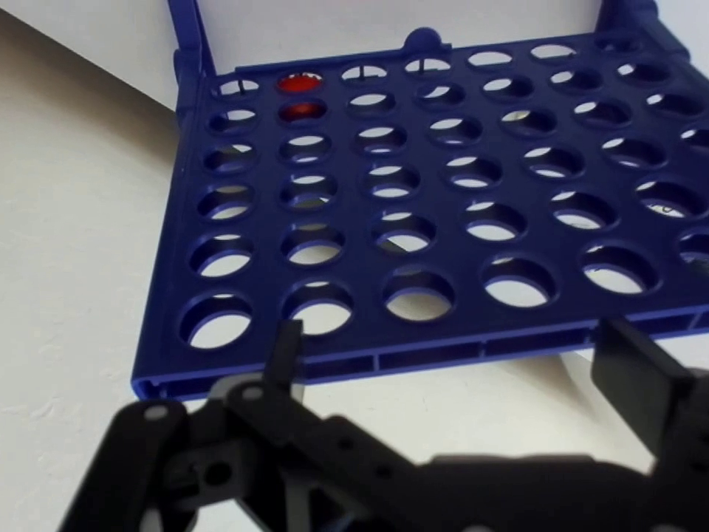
Q1. Determine whether point (317, 434) is positioned farther from the camera than point (277, 388).
A1. No.

Q2. Under 12 cm from the camera, point (35, 431)?
A2. No.

Q3. What's the distance from my viewpoint to point (43, 93)?
A3. 33.0 cm.

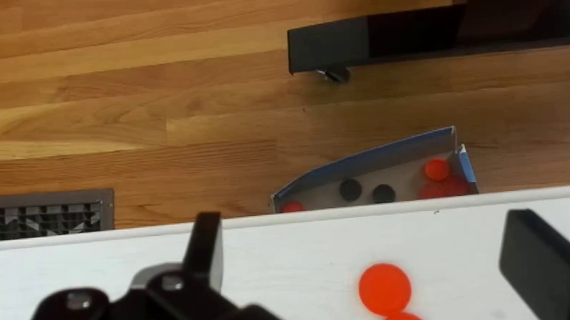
Q4. Determine whether point (88, 182) is positioned farther from the camera than point (569, 289).
A4. Yes.

Q5. Under 59 cm from the camera, point (246, 78)?
A5. No.

Q6. What's the distance from my viewpoint to point (255, 88)?
A6. 102.0 cm.

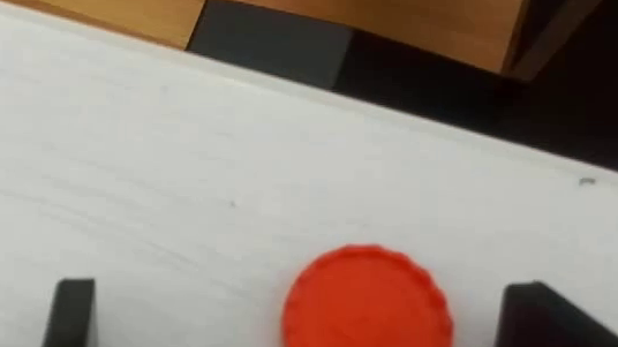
Q7. Determine whether point (459, 54) is positioned farther from the camera than point (277, 251).
A7. Yes.

Q8. Under 35 cm from the camera, point (289, 68)?
A8. No.

Q9. What's the distance from my viewpoint to point (113, 95)?
A9. 17.6 cm.

